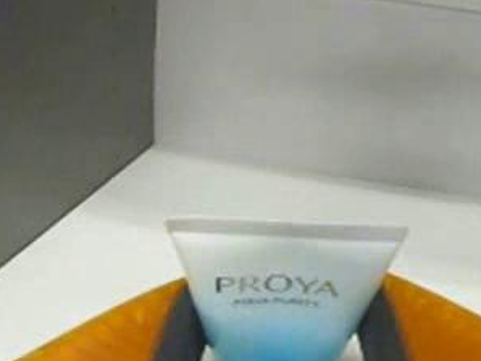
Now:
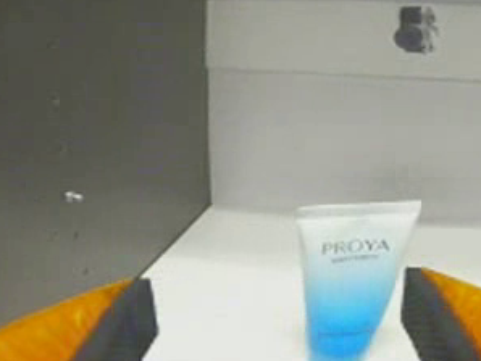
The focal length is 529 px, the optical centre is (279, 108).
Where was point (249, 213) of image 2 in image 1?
[197, 159]
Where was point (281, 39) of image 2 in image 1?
out of view
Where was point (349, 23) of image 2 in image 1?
out of view
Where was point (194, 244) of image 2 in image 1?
[118, 199]
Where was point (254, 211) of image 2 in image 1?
[203, 157]
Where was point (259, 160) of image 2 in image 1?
[215, 91]
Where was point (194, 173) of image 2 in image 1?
[131, 103]
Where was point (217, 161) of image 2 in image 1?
[163, 90]
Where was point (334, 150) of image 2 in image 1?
[312, 89]
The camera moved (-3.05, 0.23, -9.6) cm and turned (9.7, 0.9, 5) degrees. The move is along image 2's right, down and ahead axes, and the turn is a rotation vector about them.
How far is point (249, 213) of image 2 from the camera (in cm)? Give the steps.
In image 1: (197, 159)
Lens distortion: too large to triangulate
Depth by eye ≈ 48.1 cm
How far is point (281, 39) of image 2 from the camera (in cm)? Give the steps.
In image 1: out of view, so can't triangulate
Depth by eye ≈ 44.3 cm
